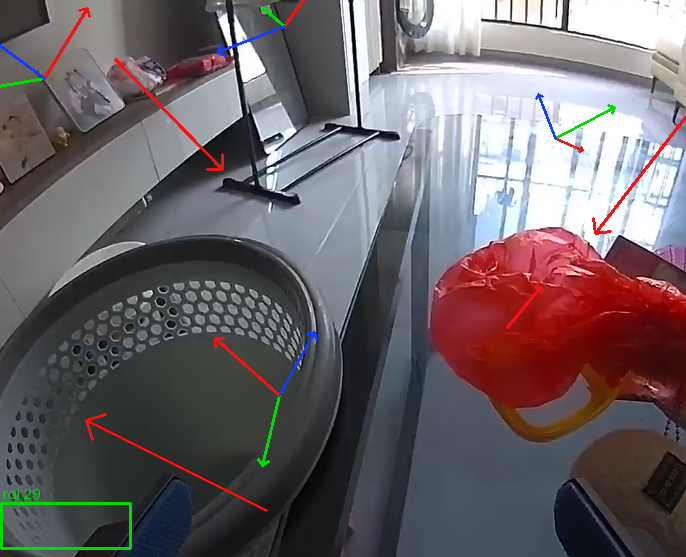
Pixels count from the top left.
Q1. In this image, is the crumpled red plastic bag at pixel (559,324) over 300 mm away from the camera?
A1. No.

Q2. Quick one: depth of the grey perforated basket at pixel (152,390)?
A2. Roughly 380 mm.

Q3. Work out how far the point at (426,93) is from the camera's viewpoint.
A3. Roughly 2268 mm.

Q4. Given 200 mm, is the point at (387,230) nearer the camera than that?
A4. No.

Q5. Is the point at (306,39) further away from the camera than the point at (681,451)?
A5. Yes.

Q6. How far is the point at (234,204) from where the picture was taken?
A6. Roughly 1391 mm.

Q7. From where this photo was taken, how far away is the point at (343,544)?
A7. Roughly 174 mm.

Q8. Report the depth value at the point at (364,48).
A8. Roughly 1984 mm.

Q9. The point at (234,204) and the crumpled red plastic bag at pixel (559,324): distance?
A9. Roughly 1318 mm.

